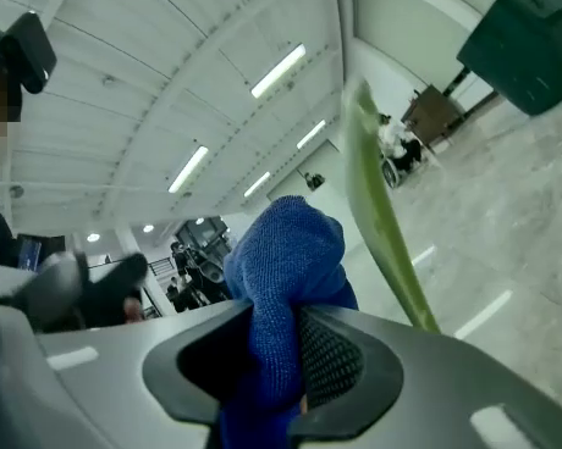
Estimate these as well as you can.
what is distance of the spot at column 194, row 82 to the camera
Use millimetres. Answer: I'd estimate 1969 millimetres.
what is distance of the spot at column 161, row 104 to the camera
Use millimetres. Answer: I'd estimate 1812 millimetres.
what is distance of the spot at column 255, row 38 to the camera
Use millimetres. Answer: I'd estimate 1849 millimetres.
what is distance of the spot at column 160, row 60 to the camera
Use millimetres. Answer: I'd estimate 1427 millimetres.
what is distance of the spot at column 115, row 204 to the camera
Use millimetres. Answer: I'd estimate 2756 millimetres.
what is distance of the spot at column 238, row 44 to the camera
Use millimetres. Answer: I'd estimate 1812 millimetres.
